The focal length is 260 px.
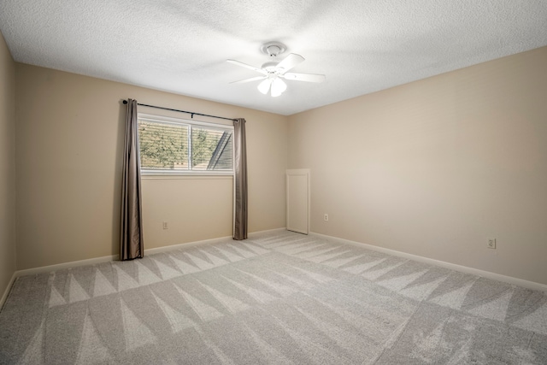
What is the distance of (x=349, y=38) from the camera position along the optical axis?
2426 millimetres

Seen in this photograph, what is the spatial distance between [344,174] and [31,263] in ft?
14.6

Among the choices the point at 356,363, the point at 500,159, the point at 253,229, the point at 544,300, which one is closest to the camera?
the point at 356,363

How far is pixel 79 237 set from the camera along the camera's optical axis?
10.7 ft

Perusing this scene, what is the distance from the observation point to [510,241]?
108 inches

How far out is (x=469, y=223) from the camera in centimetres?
303

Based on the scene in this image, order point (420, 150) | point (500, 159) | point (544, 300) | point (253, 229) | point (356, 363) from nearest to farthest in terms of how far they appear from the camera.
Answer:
point (356, 363), point (544, 300), point (500, 159), point (420, 150), point (253, 229)

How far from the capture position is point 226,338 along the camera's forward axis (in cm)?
179

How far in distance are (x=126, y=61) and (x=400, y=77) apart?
3.37m

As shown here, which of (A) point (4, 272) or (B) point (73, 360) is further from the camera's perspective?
(A) point (4, 272)

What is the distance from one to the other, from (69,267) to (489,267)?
4.99 meters

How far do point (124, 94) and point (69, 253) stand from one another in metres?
2.21

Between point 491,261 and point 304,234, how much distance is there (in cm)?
286

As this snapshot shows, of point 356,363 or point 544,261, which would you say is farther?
point 544,261

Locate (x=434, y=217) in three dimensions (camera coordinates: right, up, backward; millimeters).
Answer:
(2095, -456, -3320)

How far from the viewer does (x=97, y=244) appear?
3.39m

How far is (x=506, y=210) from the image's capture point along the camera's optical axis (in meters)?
2.77

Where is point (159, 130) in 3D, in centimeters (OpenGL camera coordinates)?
(-178, 81, -397)

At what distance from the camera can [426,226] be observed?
3.39m

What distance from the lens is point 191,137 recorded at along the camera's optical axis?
169 inches

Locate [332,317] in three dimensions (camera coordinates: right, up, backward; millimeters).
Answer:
(481, -1094, -2068)

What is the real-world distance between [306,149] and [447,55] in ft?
8.99

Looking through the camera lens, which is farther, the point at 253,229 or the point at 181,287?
the point at 253,229
